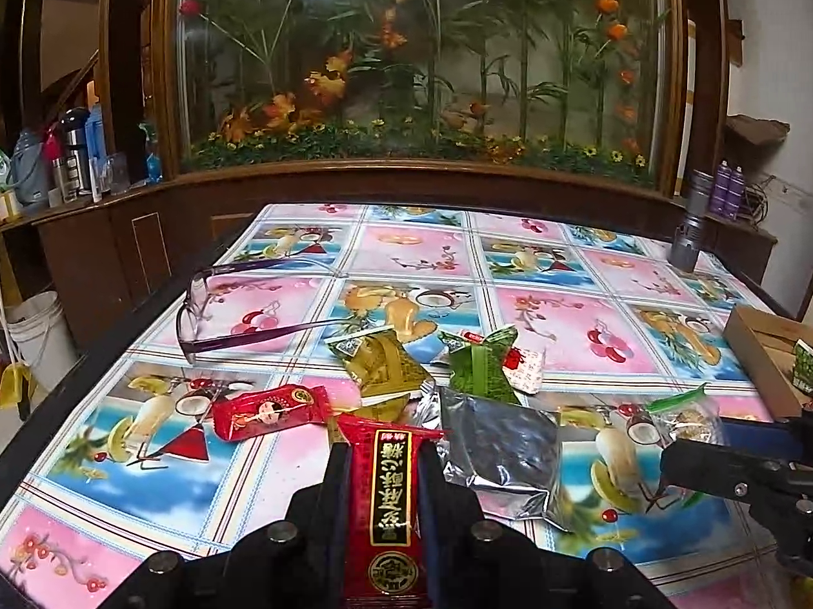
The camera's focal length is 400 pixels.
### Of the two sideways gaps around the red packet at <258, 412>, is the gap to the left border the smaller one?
Yes

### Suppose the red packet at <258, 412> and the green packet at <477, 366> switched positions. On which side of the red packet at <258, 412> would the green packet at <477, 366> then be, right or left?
Left

